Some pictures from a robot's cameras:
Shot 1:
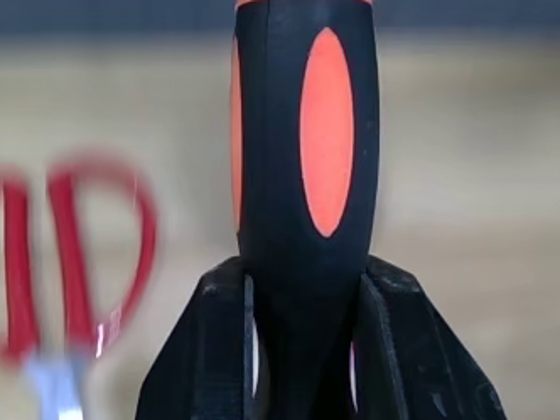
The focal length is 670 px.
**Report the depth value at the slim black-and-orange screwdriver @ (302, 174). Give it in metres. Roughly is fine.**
0.11 m.

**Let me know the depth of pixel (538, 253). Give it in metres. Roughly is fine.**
0.31 m.

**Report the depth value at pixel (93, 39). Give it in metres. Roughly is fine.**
0.32 m.

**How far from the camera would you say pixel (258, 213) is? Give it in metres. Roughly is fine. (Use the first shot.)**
0.11 m.

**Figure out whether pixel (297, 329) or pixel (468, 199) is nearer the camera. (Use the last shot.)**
Pixel (297, 329).

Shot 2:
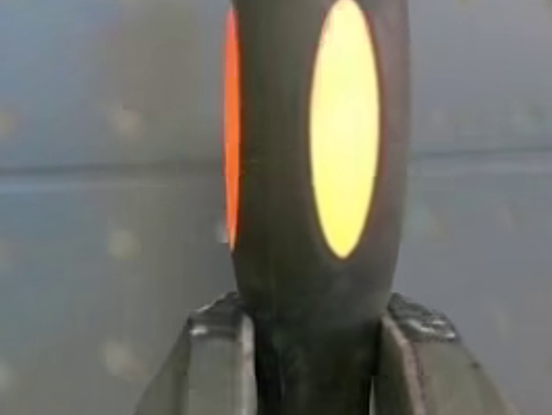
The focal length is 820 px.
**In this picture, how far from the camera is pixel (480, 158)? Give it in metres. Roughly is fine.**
0.19 m.

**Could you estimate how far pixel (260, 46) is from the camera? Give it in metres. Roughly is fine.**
0.11 m.

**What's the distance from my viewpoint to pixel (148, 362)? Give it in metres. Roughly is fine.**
0.17 m.

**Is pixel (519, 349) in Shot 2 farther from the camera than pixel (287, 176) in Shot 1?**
Yes.

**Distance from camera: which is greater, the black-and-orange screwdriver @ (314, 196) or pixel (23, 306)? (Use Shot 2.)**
Pixel (23, 306).

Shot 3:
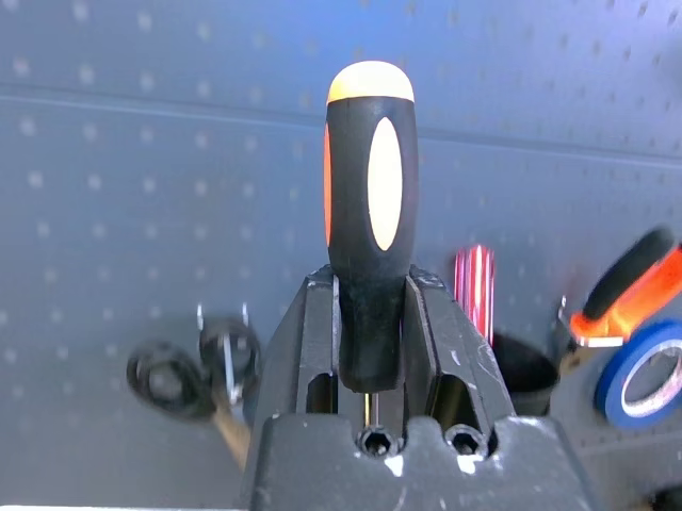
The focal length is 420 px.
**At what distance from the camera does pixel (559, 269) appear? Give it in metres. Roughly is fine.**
0.31 m.

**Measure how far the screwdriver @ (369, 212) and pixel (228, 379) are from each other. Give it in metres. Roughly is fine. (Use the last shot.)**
0.16 m.

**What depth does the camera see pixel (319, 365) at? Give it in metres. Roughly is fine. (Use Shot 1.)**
0.12 m.

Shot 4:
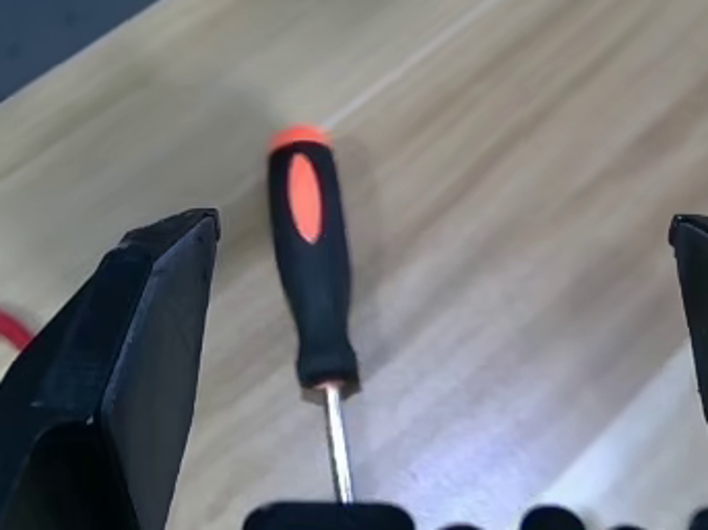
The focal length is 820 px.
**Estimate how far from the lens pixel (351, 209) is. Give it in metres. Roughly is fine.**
0.27 m.

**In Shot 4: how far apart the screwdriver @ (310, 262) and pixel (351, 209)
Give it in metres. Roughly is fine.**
0.03 m.

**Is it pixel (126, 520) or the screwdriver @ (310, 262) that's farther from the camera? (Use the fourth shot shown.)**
The screwdriver @ (310, 262).

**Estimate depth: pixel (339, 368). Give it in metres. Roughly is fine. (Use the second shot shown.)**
0.11 m.

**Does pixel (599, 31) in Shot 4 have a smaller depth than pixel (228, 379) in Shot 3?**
No.

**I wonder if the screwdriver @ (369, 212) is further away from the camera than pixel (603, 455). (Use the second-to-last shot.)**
No.

